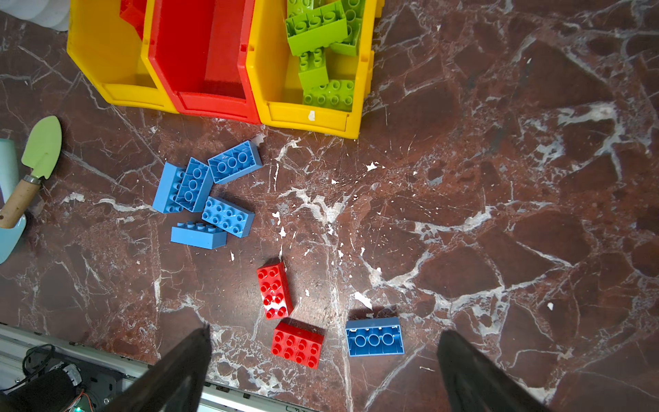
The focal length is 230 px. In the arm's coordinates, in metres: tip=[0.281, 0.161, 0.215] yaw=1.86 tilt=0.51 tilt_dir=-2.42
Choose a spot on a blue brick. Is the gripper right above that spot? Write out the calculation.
Blue brick: pixel (225, 215)
Spot straight below the gripper: (355, 249)
Gap right in the picture ≈ -0.171 m
Gap up in the picture ≈ 0.039 m
Picture right, in the arm's axes = (cos(yaw), sin(yaw)) = (cos(1.86), sin(1.86)) = (-0.285, 0.958)
Picture up, in the arm's axes = (-sin(yaw), cos(yaw)) = (-0.958, -0.285)
Move = gap right × picture right + gap up × picture up = -0.171 × (-0.285, 0.958) + 0.039 × (-0.958, -0.285) = (0.011, -0.175) m
New position = tip + move = (0.281, 0.161) + (0.011, -0.175) = (0.292, -0.014) m
Distance to move = √(0.011² + (-0.175)²) = 0.175 m
Lined up (within 0.02 m)? 0.175 ≥ 0.02, so no
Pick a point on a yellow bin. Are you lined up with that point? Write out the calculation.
Yellow bin: pixel (104, 47)
Spot straight below the gripper: (355, 249)
Gap right in the picture ≈ -0.328 m
Gap up in the picture ≈ 0.249 m
Picture right, in the arm's axes = (cos(yaw), sin(yaw)) = (cos(1.86), sin(1.86)) = (-0.285, 0.958)
Picture up, in the arm's axes = (-sin(yaw), cos(yaw)) = (-0.958, -0.285)
Move = gap right × picture right + gap up × picture up = -0.328 × (-0.285, 0.958) + 0.249 × (-0.958, -0.285) = (-0.145, -0.385) m
New position = tip + move = (0.281, 0.161) + (-0.145, -0.385) = (0.136, -0.224) m
Distance to move = √((-0.145)² + (-0.385)²) = 0.411 m
Lined up (within 0.02 m)? 0.411 ≥ 0.02, so no
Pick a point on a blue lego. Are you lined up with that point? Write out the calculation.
Blue lego: pixel (374, 335)
Spot straight below the gripper: (355, 249)
Gap right in the picture ≈ 0.024 m
Gap up in the picture ≈ -0.096 m
Picture right, in the arm's axes = (cos(yaw), sin(yaw)) = (cos(1.86), sin(1.86)) = (-0.285, 0.958)
Picture up, in the arm's axes = (-sin(yaw), cos(yaw)) = (-0.958, -0.285)
Move = gap right × picture right + gap up × picture up = 0.024 × (-0.285, 0.958) + (-0.096) × (-0.958, -0.285) = (0.085, 0.050) m
New position = tip + move = (0.281, 0.161) + (0.085, 0.050) = (0.366, 0.211) m
Distance to move = √(0.085² + 0.050²) = 0.099 m
Lined up (within 0.02 m)? 0.099 ≥ 0.02, so no
